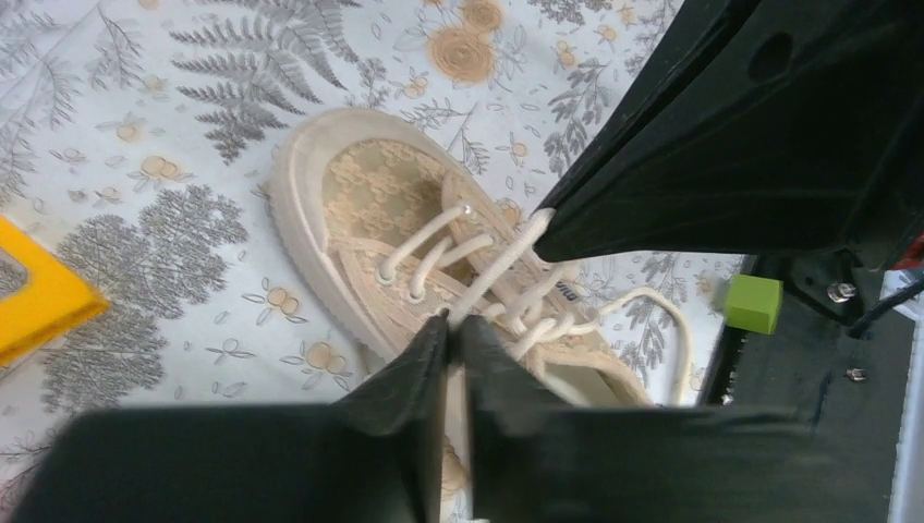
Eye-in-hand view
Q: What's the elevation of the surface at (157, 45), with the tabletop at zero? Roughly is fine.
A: Around 0 centimetres
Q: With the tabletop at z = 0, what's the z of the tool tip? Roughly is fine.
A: Around 10 centimetres
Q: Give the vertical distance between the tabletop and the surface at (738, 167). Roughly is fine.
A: Around 17 centimetres
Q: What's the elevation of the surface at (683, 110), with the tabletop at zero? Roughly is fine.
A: Around 17 centimetres
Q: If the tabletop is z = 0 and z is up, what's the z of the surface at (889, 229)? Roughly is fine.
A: Around 17 centimetres
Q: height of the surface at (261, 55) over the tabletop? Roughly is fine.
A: Around 0 centimetres
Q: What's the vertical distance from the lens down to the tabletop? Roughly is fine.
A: Around 25 centimetres
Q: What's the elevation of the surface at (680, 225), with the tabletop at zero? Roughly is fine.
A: Around 14 centimetres
